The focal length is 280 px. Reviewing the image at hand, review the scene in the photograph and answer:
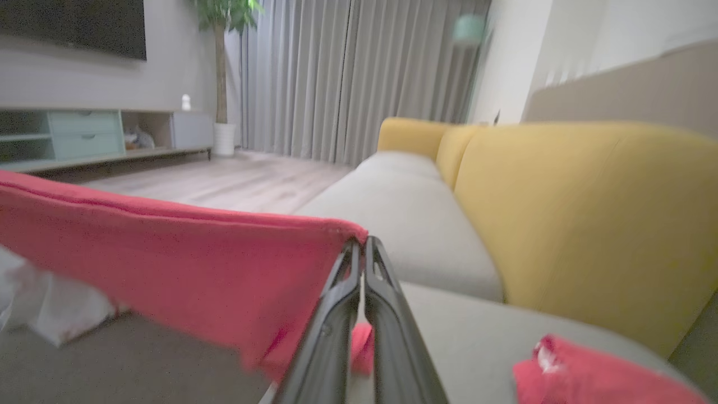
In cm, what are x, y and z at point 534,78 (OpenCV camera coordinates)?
(96.6, -80.5, 149.8)

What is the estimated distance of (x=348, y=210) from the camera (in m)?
0.769

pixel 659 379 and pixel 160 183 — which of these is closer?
pixel 659 379

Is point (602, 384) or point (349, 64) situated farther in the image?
point (349, 64)

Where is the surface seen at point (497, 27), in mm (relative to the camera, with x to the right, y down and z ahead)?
(1282, -1828, 2501)

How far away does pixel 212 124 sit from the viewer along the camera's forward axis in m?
2.862

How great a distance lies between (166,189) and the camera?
187.8 centimetres

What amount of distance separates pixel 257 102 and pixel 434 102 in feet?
7.700

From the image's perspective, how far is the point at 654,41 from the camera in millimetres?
983

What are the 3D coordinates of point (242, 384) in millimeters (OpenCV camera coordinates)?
(-100, 136, 233)

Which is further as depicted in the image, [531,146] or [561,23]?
[561,23]

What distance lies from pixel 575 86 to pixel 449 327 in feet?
4.144

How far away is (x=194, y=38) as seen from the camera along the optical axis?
2.796 meters

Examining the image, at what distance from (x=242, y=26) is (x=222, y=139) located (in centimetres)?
117.2

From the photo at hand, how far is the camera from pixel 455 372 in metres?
0.273

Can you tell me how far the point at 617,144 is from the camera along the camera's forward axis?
436 millimetres

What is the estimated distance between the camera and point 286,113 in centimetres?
374.4

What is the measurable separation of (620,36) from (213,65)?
3.601m

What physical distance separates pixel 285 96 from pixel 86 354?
3.965 metres

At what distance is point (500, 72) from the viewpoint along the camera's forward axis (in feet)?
7.143

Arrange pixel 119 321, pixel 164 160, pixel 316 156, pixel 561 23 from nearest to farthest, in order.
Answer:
pixel 119 321 < pixel 561 23 < pixel 164 160 < pixel 316 156

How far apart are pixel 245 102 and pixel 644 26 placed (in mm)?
3963

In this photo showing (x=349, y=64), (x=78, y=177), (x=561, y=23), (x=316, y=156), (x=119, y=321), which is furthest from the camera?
(x=316, y=156)
